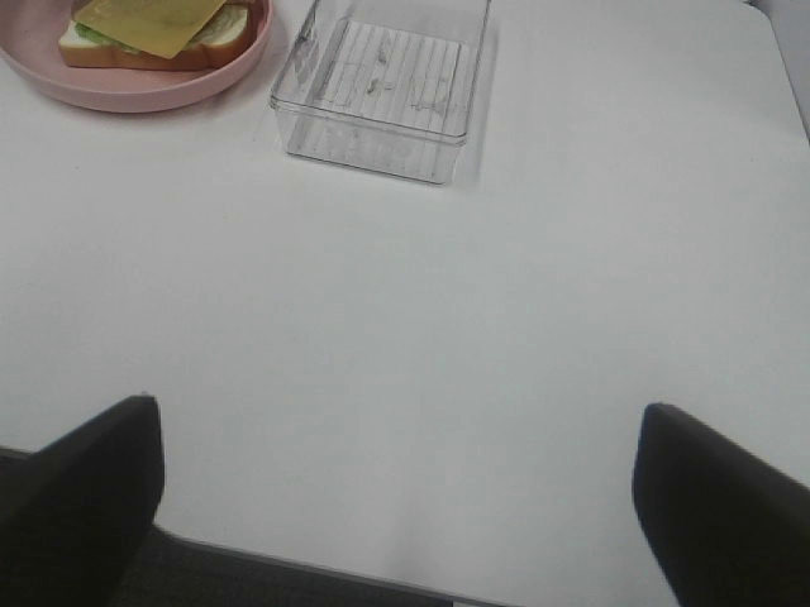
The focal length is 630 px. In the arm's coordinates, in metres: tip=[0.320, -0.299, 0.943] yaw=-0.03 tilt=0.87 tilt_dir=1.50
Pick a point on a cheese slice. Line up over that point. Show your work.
Cheese slice: at (153, 25)
Going straight down, the gripper lands at: (371, 558)
Gap right in the image ~ -0.167 m
Gap up in the image ~ 0.358 m
Image right, in the arm's axes = (cos(yaw), sin(yaw)) = (cos(-0.03), sin(-0.03)) = (1.000, -0.030)
Image up, in the arm's axes = (-sin(yaw), cos(yaw)) = (0.030, 1.000)
Move = gap right * image right + gap up * image up = -0.167 * (1.000, -0.030) + 0.358 * (0.030, 1.000) = (-0.156, 0.363) m
Goal = tip + move = (0.320, -0.299) + (-0.156, 0.363) = (0.164, 0.064) m
Distance to move = sqrt((-0.156)**2 + 0.363**2) = 0.395 m
Lined up already (within 0.02 m)? 0.395 >= 0.02, so no
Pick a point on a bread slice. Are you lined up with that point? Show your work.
Bread slice: at (225, 34)
Going straight down, the gripper lands at: (371, 558)
Gap right in the image ~ -0.117 m
Gap up in the image ~ 0.363 m
Image right, in the arm's axes = (cos(yaw), sin(yaw)) = (cos(-0.03), sin(-0.03)) = (1.000, -0.030)
Image up, in the arm's axes = (-sin(yaw), cos(yaw)) = (0.030, 1.000)
Move = gap right * image right + gap up * image up = -0.117 * (1.000, -0.030) + 0.363 * (0.030, 1.000) = (-0.106, 0.367) m
Goal = tip + move = (0.320, -0.299) + (-0.106, 0.367) = (0.214, 0.068) m
Distance to move = sqrt((-0.106)**2 + 0.367**2) = 0.382 m
Lined up (within 0.02 m)? 0.382 >= 0.02, so no
